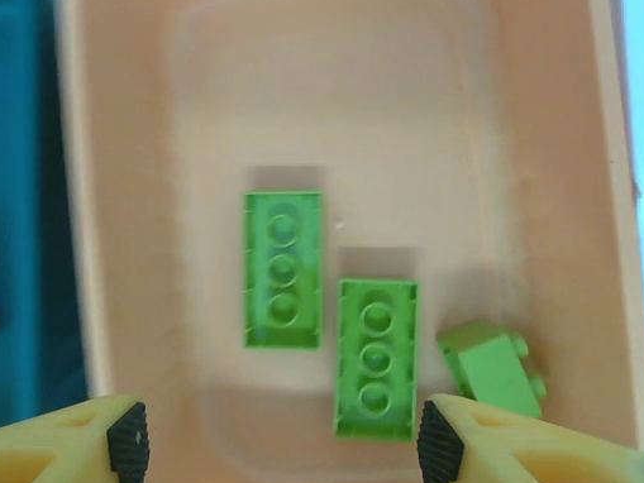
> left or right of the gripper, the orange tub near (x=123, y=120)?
left
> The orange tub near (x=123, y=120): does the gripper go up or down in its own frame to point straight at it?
up
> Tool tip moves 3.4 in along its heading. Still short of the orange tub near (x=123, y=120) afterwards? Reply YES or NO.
YES
